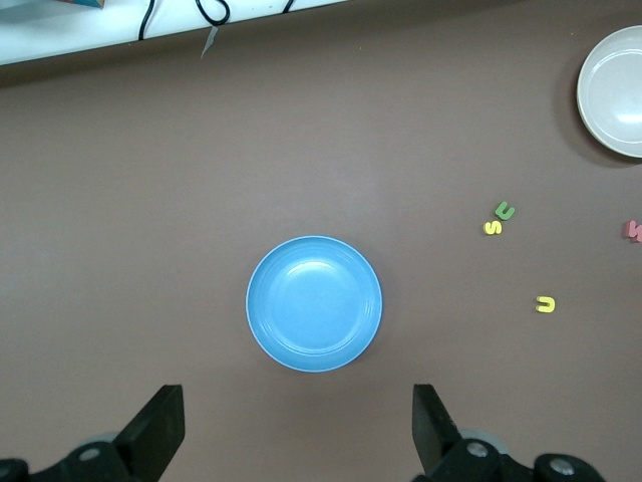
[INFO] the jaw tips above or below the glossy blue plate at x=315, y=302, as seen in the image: below
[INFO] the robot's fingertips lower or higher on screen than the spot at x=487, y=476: higher
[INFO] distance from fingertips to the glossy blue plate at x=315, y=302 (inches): 16
